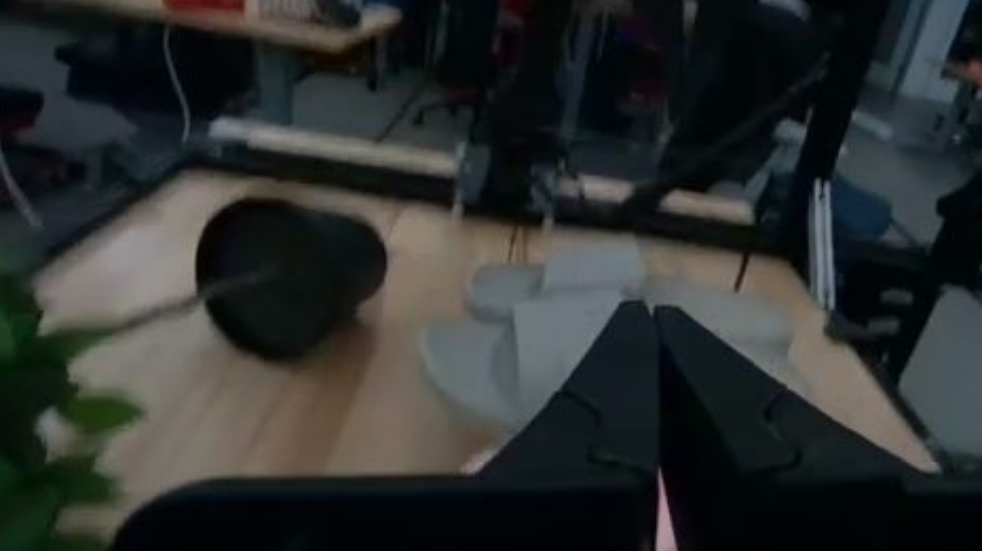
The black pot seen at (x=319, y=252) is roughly 12.5 cm across.
